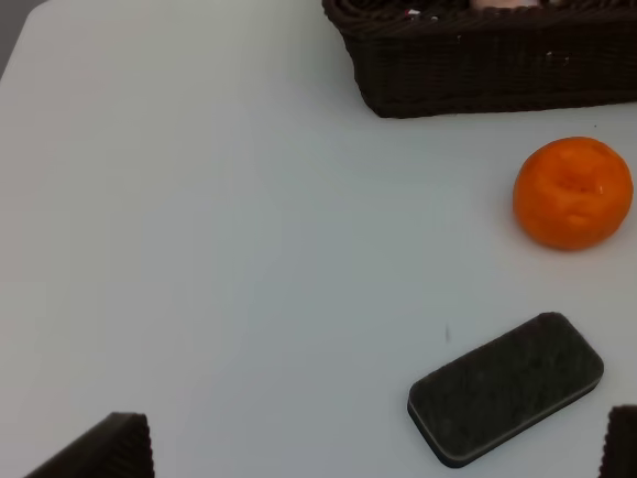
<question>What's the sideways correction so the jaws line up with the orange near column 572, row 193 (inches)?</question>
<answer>right 5.2 inches</answer>
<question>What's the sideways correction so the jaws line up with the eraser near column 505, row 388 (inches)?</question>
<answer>right 3.2 inches</answer>
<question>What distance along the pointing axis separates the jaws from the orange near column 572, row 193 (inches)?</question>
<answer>approx. 11.9 inches</answer>
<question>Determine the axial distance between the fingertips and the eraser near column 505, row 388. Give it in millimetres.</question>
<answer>approx. 219 millimetres</answer>
